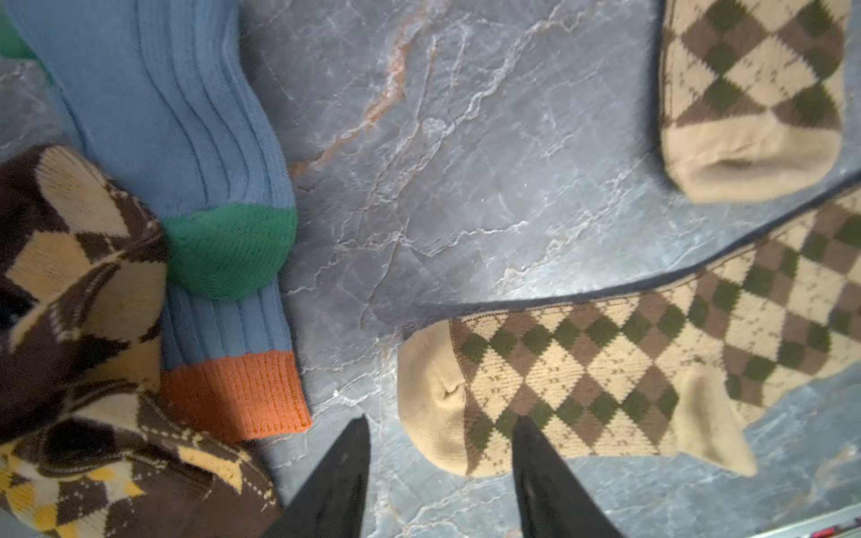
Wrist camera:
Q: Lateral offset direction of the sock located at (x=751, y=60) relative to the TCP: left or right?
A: Right
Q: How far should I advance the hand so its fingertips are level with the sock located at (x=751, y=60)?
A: 8.5 cm
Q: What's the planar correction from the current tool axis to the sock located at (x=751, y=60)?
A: Right 13.1 cm / up 10.2 cm
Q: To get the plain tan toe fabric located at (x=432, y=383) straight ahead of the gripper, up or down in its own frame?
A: Down
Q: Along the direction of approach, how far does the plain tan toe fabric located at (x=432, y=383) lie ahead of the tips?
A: 4.1 cm
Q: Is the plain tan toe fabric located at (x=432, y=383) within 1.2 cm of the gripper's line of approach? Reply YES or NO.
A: NO
